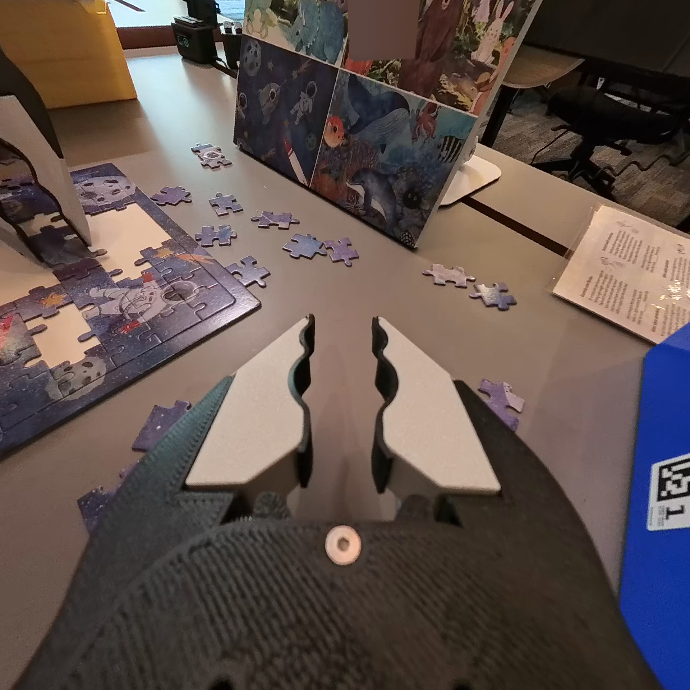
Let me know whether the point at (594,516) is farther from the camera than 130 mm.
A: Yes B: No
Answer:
A
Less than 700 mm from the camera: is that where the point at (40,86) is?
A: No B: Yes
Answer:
B
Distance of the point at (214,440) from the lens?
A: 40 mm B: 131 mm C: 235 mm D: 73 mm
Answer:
D
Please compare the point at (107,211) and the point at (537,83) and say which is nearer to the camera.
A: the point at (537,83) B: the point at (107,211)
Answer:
A
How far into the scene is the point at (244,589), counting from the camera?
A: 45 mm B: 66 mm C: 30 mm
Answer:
A
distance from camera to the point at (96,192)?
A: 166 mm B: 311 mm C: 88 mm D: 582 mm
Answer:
B
